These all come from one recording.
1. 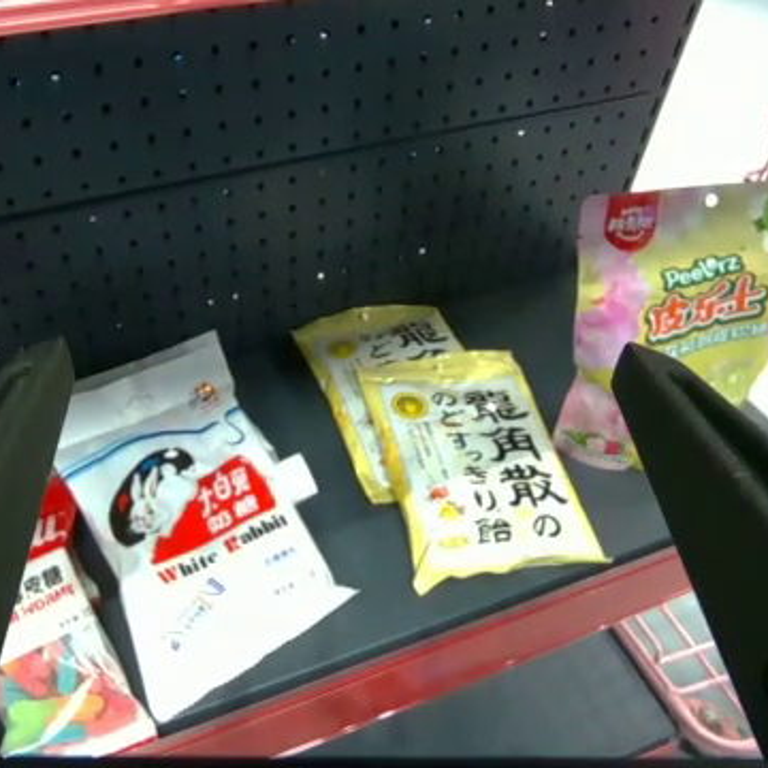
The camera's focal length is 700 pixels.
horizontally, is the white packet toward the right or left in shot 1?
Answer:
left
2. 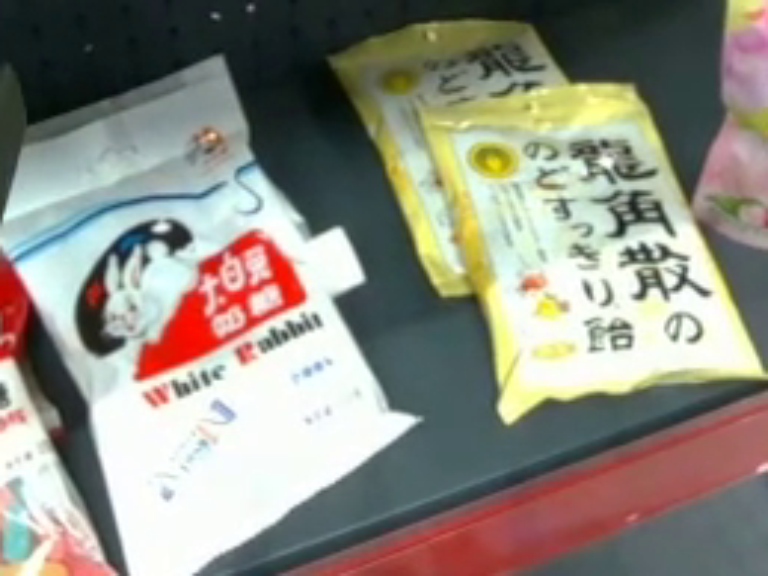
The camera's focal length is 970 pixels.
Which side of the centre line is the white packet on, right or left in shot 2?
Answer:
left
